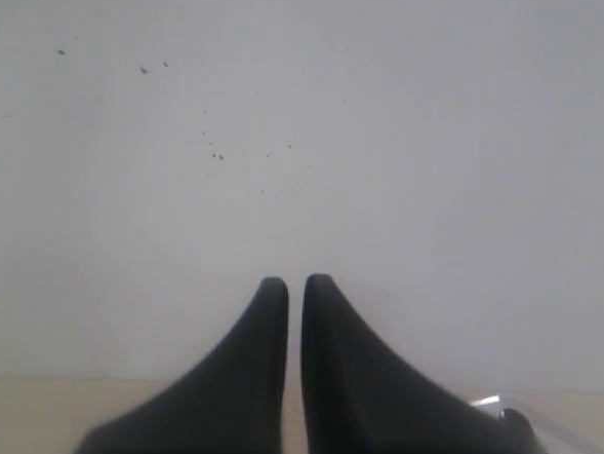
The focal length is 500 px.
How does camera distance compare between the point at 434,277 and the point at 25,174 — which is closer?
the point at 25,174

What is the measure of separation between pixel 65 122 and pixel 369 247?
42.1cm

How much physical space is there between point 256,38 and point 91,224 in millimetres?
305

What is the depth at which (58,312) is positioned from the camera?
2.154 ft

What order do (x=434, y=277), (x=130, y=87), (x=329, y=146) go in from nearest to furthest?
(x=130, y=87) < (x=329, y=146) < (x=434, y=277)

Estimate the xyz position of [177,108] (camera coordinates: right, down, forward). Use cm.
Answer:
(-15.0, -14.3, 60.2)

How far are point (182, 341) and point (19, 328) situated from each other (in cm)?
20.3

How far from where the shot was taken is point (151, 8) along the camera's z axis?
558 millimetres

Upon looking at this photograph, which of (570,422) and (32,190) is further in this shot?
(570,422)

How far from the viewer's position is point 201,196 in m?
0.646

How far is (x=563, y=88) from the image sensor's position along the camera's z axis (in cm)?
66.3

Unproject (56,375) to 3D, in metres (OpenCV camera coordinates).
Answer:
(-0.325, 0.196, 0.684)

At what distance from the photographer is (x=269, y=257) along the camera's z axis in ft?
2.269

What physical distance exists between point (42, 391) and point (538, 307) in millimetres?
714

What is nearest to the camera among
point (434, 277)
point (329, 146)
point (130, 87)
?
point (130, 87)

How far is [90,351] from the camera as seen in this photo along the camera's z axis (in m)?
0.683

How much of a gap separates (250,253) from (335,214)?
0.419ft

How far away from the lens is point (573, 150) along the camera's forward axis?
2.309 feet

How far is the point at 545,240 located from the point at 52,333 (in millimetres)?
697

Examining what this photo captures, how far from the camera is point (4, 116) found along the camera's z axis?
56.8 cm

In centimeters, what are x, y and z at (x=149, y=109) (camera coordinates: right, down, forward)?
(-18.2, -14.0, 59.6)

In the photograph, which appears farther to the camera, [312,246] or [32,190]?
[312,246]

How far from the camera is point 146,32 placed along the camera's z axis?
0.565 metres
